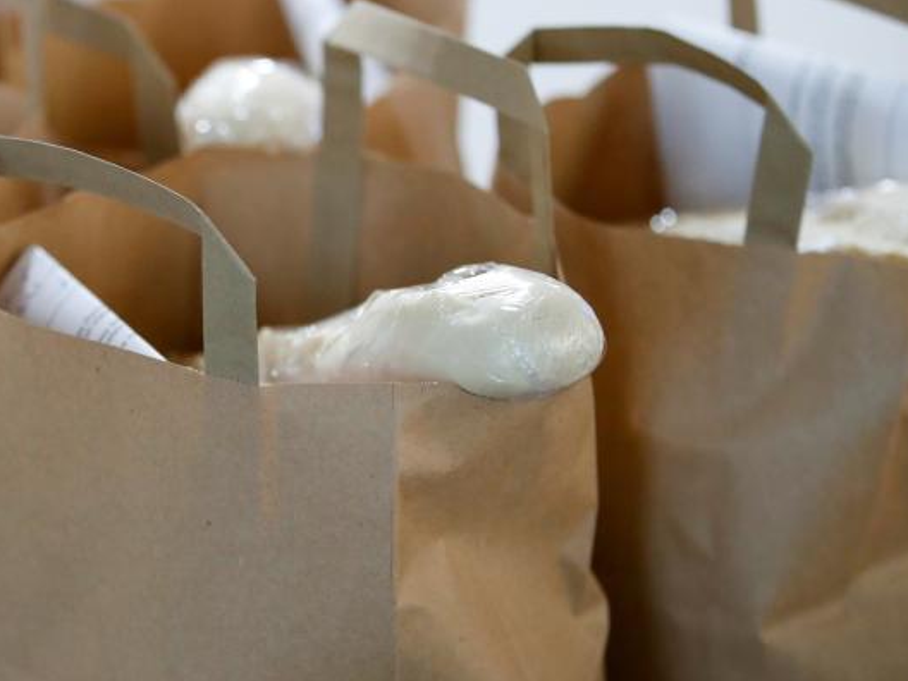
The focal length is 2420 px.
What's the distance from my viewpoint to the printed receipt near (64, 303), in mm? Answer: 1058 mm
